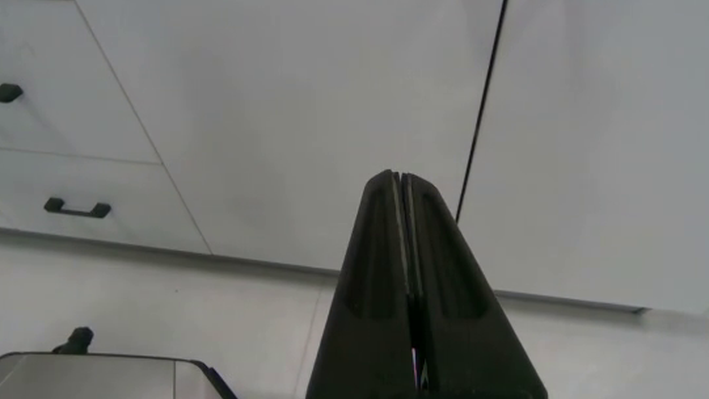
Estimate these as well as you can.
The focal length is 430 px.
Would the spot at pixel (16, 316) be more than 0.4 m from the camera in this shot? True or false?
True.
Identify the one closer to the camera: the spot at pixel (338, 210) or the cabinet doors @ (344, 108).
cabinet doors @ (344, 108)
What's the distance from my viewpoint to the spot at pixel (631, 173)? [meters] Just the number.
0.454
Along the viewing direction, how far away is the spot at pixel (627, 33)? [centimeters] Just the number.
33.8
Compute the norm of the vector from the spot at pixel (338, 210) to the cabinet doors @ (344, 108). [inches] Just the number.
7.1
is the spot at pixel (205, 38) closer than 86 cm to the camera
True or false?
True.
